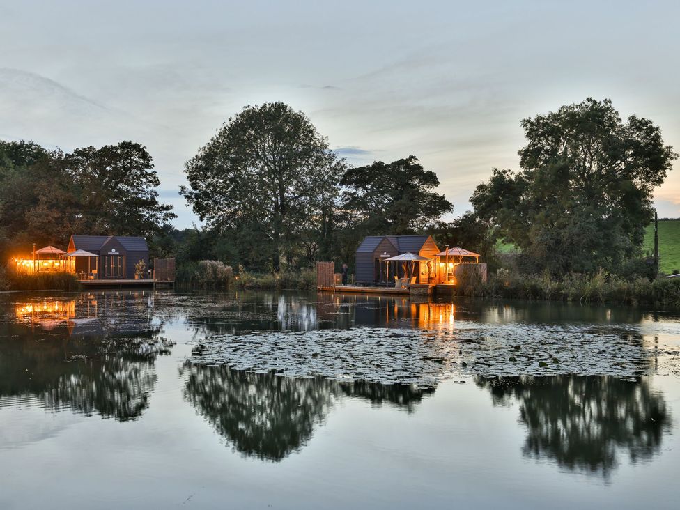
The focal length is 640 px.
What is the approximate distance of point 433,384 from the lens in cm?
951

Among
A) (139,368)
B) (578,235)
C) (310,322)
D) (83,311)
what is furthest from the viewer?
(578,235)

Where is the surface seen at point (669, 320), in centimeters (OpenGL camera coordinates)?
(1035, -206, -1998)

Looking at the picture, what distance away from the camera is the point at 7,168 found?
62938 millimetres

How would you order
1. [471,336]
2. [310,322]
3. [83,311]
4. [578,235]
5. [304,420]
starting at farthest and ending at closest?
[578,235] > [83,311] > [310,322] > [471,336] > [304,420]

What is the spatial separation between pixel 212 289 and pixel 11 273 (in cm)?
1189

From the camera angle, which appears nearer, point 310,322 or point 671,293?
point 310,322

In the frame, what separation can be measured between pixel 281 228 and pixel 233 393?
41201mm

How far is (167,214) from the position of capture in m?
57.5

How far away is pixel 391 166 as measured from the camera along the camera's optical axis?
51188mm

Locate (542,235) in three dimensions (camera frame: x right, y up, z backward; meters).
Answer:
(12.02, 1.14, -37.84)

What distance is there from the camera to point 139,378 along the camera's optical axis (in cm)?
1010

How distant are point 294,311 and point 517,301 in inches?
443

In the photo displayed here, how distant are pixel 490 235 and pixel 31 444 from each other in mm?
40674

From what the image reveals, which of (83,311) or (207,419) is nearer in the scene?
(207,419)

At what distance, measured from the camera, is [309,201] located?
51875 millimetres

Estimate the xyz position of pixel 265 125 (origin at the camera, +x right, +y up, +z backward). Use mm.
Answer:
(-6072, 10534, -51656)

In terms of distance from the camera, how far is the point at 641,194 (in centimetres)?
4022

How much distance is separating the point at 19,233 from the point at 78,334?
3887cm

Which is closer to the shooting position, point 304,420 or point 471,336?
point 304,420

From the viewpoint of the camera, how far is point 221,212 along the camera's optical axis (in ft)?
173

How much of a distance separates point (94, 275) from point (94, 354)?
3642 cm

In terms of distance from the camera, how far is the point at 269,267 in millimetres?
50531
